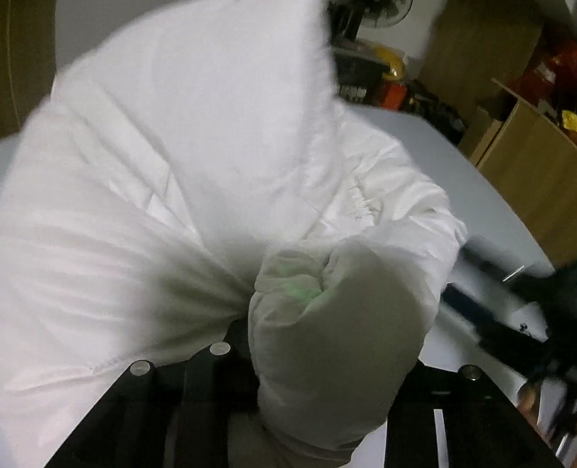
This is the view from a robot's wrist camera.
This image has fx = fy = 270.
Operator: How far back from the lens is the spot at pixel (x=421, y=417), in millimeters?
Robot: It's 48 millimeters away.
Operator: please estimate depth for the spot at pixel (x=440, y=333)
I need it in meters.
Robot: Somewhere near 0.221 meters.
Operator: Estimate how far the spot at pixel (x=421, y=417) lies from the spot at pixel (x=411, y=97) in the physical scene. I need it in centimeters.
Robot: It's about 184.5 centimeters.
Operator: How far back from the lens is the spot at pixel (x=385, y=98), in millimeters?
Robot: That's 1409 millimeters.
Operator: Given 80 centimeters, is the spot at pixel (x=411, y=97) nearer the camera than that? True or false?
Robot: False.
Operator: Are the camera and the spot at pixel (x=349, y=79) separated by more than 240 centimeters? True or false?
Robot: False.
